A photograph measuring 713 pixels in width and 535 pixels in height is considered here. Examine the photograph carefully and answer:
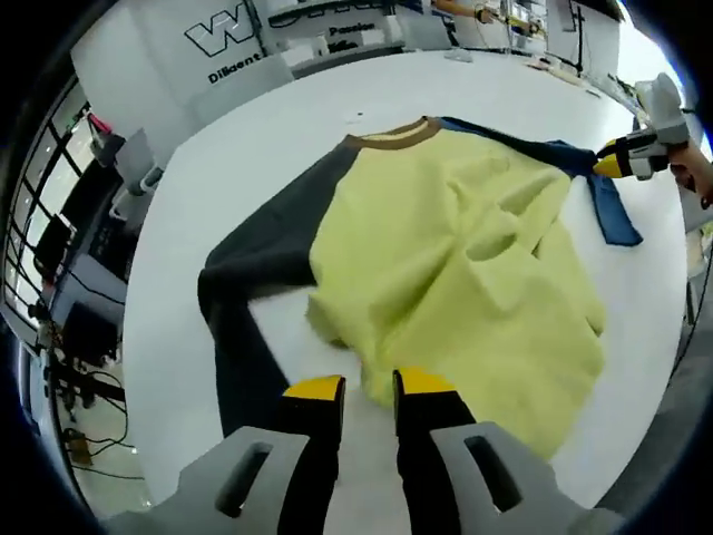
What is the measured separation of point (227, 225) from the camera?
250 millimetres

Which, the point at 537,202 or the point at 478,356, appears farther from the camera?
the point at 537,202

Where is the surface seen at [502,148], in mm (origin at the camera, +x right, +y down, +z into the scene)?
(178, -149, 231)

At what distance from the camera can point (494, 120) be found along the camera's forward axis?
0.281 metres

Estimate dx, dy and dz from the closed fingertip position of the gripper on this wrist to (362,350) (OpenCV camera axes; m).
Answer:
(0.003, -0.005, 0.000)

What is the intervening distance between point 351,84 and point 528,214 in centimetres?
54.1

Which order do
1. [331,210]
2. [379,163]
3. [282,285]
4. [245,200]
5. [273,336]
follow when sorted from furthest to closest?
1. [245,200]
2. [379,163]
3. [331,210]
4. [282,285]
5. [273,336]

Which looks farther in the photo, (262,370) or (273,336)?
(273,336)

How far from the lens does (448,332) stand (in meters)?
0.136

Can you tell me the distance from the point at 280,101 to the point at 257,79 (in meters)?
0.388

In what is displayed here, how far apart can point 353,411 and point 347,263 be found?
0.108 m

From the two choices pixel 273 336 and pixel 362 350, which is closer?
pixel 362 350

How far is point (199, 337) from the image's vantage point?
0.585 ft

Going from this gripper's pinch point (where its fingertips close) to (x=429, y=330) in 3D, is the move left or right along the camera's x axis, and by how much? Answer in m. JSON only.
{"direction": "right", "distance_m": 0.043}

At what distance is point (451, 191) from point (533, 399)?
189 millimetres

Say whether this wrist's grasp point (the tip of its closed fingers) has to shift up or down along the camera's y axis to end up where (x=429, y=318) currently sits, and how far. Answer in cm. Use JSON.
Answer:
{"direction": "up", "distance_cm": 2.0}

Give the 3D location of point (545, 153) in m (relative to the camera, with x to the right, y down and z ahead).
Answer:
(0.232, -0.144, 0.205)

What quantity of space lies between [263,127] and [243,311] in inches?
16.57

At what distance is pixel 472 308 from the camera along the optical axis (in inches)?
5.41

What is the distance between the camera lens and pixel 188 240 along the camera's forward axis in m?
0.256

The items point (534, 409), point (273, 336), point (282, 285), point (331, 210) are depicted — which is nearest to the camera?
point (534, 409)

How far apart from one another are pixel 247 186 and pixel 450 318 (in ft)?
0.967

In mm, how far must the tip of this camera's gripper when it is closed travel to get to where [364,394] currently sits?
34

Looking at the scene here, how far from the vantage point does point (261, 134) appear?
38.6cm

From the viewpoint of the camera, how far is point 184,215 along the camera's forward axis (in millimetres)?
296

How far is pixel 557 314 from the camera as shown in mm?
130

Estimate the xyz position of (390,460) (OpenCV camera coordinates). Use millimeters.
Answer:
(18, 121, 110)
